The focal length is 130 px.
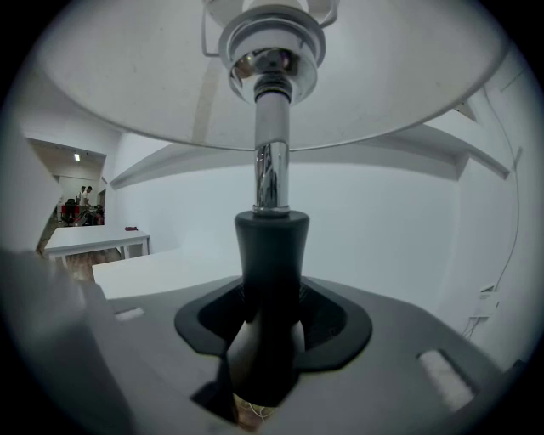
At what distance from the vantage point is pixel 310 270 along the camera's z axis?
1.649 ft

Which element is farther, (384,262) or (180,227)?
(180,227)

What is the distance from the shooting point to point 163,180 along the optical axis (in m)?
0.875

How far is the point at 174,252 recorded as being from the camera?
0.692 m

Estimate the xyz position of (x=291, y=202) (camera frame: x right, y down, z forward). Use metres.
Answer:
(0.073, -0.046, 0.523)

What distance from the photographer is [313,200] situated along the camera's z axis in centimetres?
50.0

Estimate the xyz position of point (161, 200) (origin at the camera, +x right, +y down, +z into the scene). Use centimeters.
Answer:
(-95.9, -11.6, 87.6)

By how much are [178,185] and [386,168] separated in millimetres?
1208

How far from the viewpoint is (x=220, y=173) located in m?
0.666

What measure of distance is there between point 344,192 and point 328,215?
111 mm

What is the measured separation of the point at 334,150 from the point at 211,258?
825 mm

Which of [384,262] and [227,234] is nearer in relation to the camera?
[384,262]

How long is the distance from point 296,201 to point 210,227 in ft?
1.628

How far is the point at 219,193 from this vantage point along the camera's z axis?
663mm

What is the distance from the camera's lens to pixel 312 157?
497 mm

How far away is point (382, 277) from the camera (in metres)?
0.410

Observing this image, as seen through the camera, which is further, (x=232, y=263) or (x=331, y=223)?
(x=232, y=263)

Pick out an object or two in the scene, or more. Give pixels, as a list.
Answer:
- stem (270, 175)
- lamp (270, 279)
